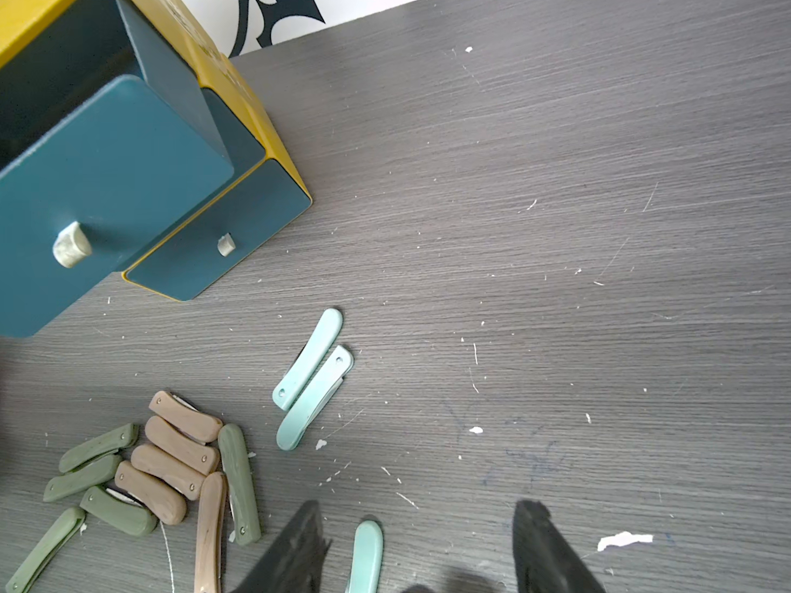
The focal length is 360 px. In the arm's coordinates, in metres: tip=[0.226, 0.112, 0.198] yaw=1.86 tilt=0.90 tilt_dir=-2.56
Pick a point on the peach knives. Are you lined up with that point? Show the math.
Peach knives: at (179, 461)
Going straight down, the gripper lands at: (518, 485)
Error right in the image ~ -0.318 m
Error up in the image ~ 0.014 m
Image right, in the arm's axes = (cos(yaw), sin(yaw)) = (cos(1.86), sin(1.86)) = (-0.285, 0.958)
Image up, in the arm's axes = (-sin(yaw), cos(yaw)) = (-0.958, -0.285)
Move = error right * image right + error up * image up = -0.318 * (-0.285, 0.958) + 0.014 * (-0.958, -0.285) = (0.077, -0.309) m
New position = tip + move = (0.226, 0.112) + (0.077, -0.309) = (0.303, -0.197) m
Length of the move = sqrt(0.077**2 + (-0.309)**2) = 0.318 m
Lined up (within 0.02 m)? 0.318 >= 0.02, so no
